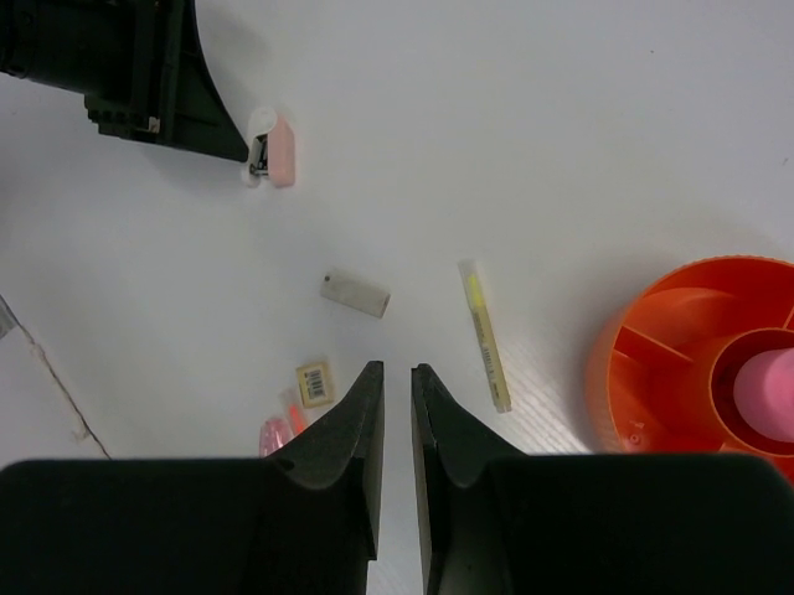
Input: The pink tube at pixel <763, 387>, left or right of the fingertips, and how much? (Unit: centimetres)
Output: right by 15.6 centimetres
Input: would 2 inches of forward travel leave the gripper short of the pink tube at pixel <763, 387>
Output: no
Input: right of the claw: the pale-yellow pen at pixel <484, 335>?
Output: yes
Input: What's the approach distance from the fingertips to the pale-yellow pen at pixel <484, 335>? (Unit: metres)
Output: 0.143 metres
